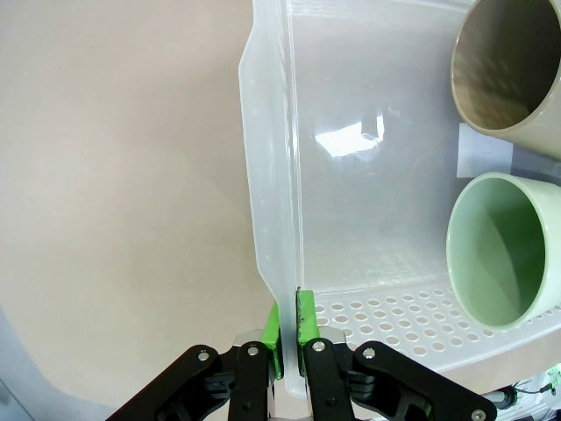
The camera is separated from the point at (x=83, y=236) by 24.3 centimetres.
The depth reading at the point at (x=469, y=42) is 14.4 centimetres.
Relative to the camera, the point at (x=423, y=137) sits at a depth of 18.3 centimetres.
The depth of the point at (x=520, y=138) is 12.0 centimetres.
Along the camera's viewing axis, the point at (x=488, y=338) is 15.3 centimetres out.
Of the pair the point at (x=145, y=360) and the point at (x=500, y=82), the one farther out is the point at (x=145, y=360).
